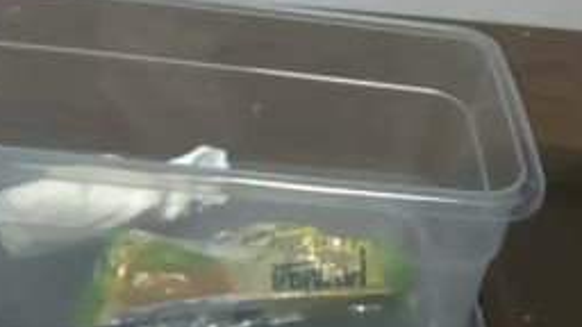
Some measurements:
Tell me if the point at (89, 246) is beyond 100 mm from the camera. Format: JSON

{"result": true}

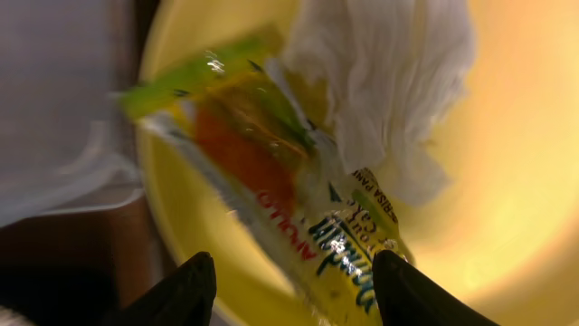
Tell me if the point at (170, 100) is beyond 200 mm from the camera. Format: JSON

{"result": false}

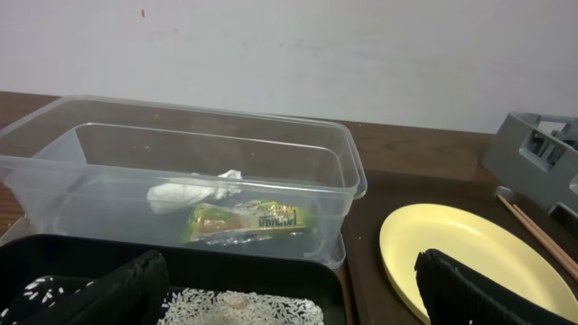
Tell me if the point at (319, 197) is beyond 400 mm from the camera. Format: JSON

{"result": false}

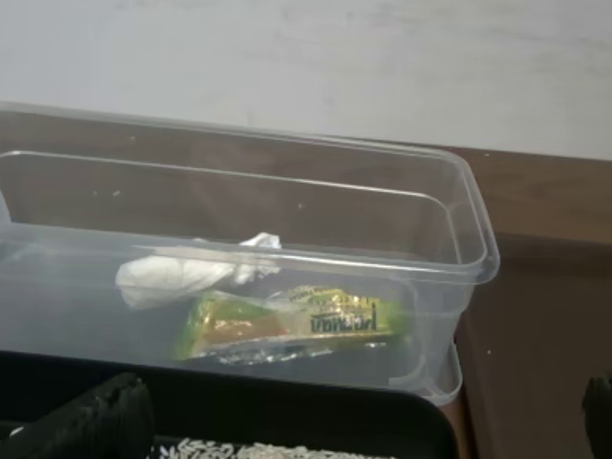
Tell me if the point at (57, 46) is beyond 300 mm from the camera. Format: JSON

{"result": true}

